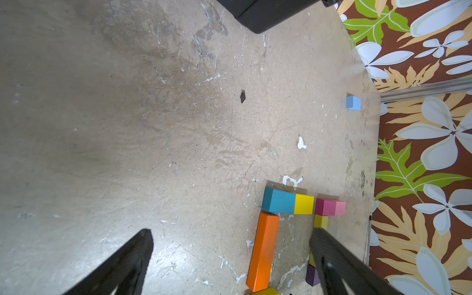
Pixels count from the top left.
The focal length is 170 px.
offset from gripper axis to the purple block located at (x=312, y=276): Right: 146 mm, down: 258 mm.
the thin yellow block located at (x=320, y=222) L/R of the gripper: Right.
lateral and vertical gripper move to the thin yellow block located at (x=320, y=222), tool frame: Right: 168 mm, down: 184 mm.
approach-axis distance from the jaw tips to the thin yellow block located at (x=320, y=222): 162 mm.
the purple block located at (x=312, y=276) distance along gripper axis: 109 mm.
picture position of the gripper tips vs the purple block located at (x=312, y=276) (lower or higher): Higher.
